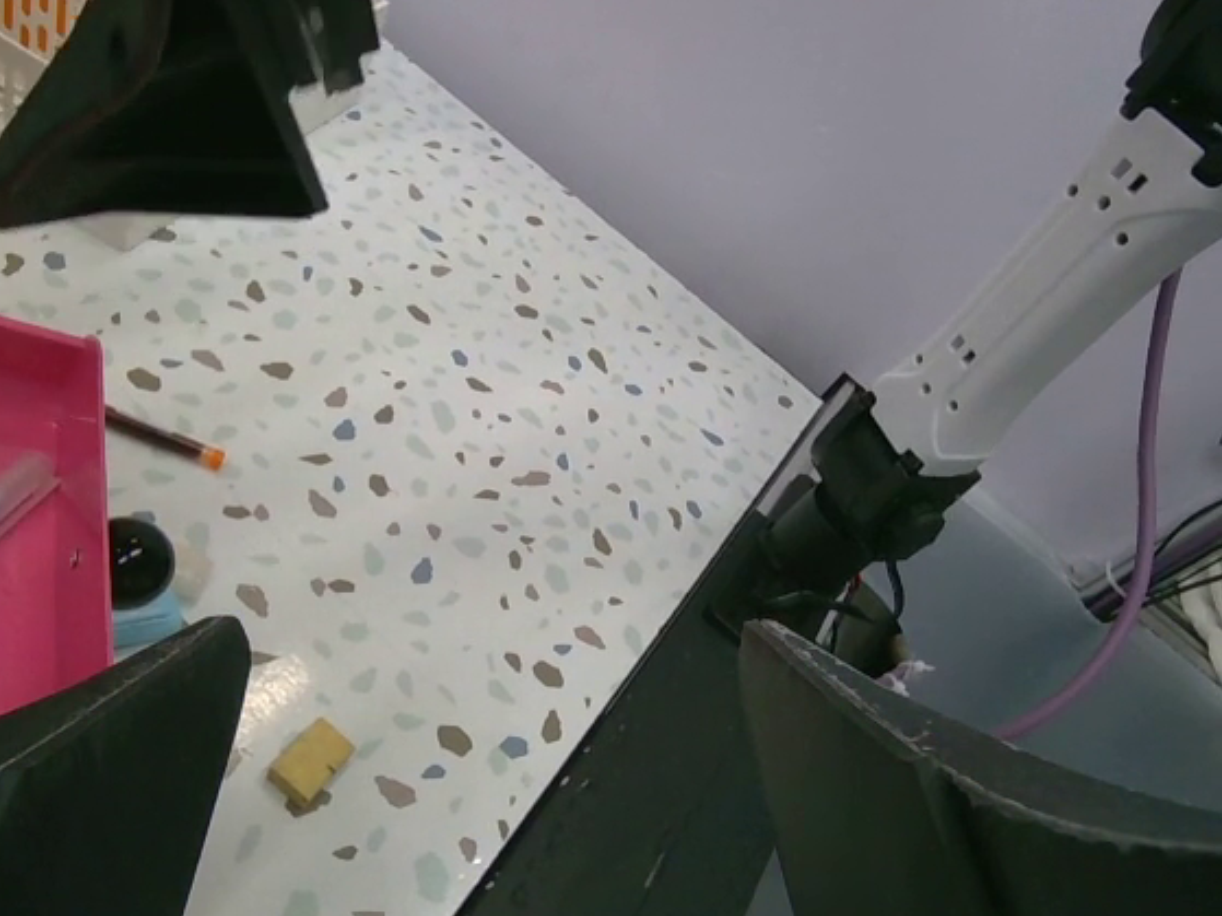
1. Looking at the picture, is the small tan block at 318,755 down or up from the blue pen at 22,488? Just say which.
Down
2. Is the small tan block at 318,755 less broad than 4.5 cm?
Yes
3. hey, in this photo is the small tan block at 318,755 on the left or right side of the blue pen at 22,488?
Right
